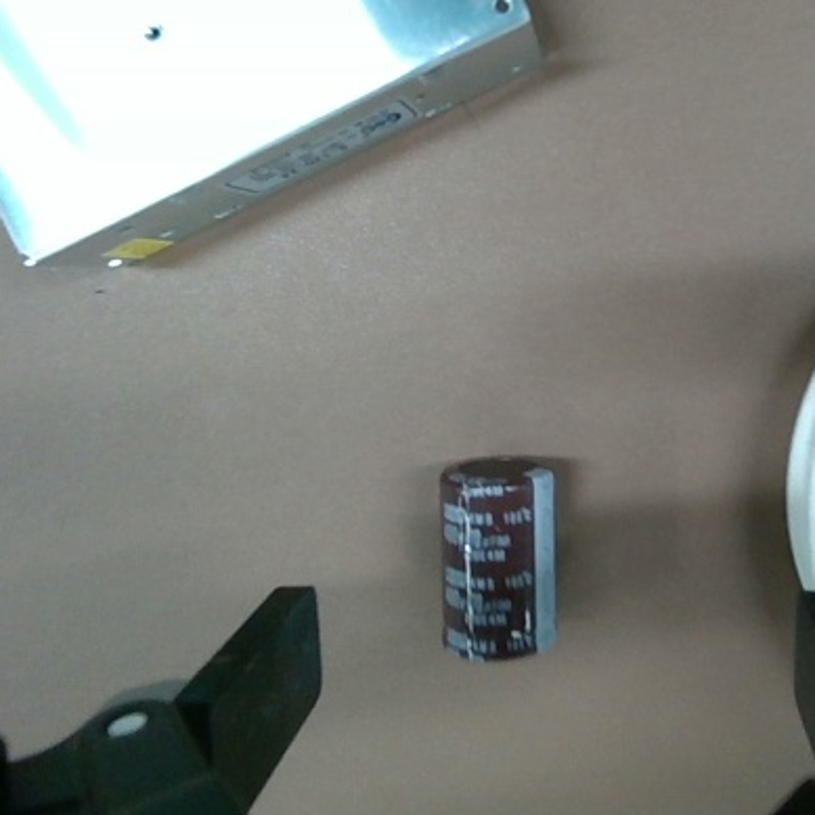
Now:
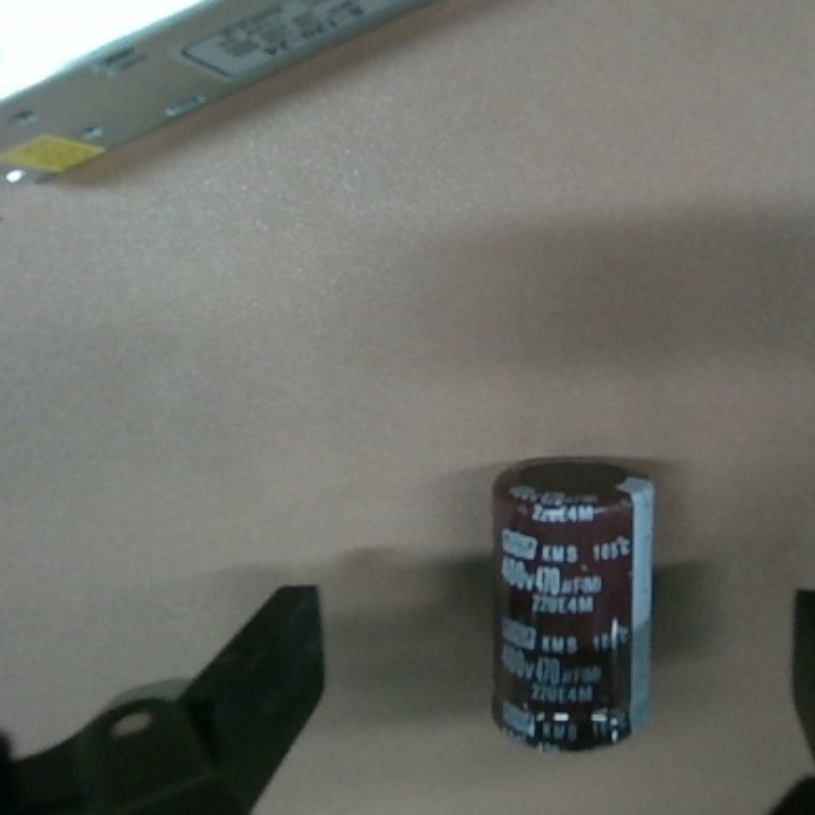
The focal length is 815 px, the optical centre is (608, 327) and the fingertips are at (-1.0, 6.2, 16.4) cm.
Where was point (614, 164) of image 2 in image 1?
[530, 243]
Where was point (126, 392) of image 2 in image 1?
[187, 412]
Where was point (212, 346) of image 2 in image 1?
[246, 379]
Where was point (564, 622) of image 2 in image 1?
[484, 567]
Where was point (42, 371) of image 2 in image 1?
[130, 397]
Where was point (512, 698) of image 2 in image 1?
[452, 625]
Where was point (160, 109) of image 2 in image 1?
[211, 215]
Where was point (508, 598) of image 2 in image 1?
[448, 552]
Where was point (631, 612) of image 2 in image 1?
[534, 562]
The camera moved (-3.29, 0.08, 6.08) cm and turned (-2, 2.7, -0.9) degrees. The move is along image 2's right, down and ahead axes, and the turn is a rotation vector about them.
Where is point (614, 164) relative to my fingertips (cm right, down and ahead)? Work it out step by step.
In image 1: (530, 243)
Lens distortion: small
With the camera's turn undone = (530, 243) rotated by (2, -2.7, 0.9) degrees = (492, 212)
Disparity in x = 492 − 614 = -122 px
Pixels from centre = 492 − 608 = -116 px
Depth = (focal length × move right − pixels from centre × move ahead) ÷ disparity = (815 × (-3.29) − (-116) × 6.08) ÷ (-122) = (-2681.35 − (-705.28)) ÷ (-122) = -1976.07 ÷ (-122) = 16.2 cm
Right of the camera = (x − centre x) × depth ÷ focal length = (614 − 608) × 16.2 ÷ 815 = 0.1 cm
Down from the camera = (y − centre y) × depth ÷ focal length = (164 − 327) × 16.2 ÷ 815 = -3.2 cm
From the fingertips = (right, down, depth) − fingertips = (0.1, -3.2, 16.2) − (-1.0, 6.2, 16.4) = (1.1, -9.4, -0.2) cm
Would the fingertips close on that exact spot? no
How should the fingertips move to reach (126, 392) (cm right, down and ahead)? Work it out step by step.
In image 1: (187, 412)
Lens distortion: small, but there's too little parallax to triangulate reliably
Depth ≈ 16.0 cm
Right of the camera = (x − centre x) × depth ÷ focal length = (126 − 608) × 16.0 ÷ 815 = -9.5 cm
Down from the camera = (y − centre y) × depth ÷ focal length = (392 − 327) × 16.0 ÷ 815 = 1.3 cm
From the fingertips = (right, down, depth) − fingertips = (-9.5, 1.3, 16.0) − (-1.0, 6.2, 16.4) = (-8.5, -4.9, -0.4) cm
Would the fingertips close on that exact spot? no
